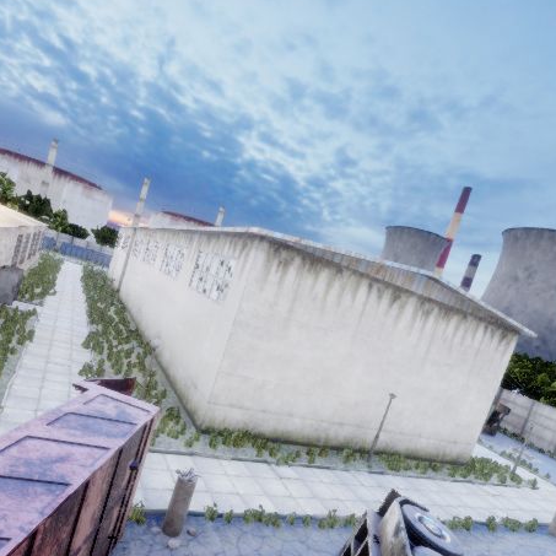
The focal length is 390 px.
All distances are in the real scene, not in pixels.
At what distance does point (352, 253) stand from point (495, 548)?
457 inches

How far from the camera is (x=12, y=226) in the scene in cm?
2274

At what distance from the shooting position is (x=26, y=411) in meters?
11.6

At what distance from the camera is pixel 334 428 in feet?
57.8

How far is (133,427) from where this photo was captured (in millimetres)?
6620

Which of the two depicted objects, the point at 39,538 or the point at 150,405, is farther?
the point at 150,405

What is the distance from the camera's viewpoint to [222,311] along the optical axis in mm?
15800

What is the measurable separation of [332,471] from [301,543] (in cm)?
555

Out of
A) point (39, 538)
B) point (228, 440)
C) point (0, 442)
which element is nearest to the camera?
point (39, 538)

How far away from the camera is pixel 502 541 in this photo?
47.2ft

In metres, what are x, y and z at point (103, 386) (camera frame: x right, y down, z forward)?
(-4.03, 2.50, 8.47)

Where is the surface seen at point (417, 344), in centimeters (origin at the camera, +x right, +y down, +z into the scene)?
(653, 326, 1923)

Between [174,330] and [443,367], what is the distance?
548 inches

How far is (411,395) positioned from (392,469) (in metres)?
3.69

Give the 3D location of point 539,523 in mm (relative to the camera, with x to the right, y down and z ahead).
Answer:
(11140, 10617, 17143)

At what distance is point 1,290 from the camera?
75.7 ft

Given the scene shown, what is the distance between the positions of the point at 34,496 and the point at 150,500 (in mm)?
6322

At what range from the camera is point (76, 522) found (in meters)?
4.81

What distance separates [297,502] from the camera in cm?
1200

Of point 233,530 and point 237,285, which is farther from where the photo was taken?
point 237,285

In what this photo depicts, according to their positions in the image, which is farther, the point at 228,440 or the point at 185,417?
the point at 185,417

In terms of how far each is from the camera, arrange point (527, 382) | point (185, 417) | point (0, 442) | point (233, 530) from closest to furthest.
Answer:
point (0, 442)
point (233, 530)
point (185, 417)
point (527, 382)

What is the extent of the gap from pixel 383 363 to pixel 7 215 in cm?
3279
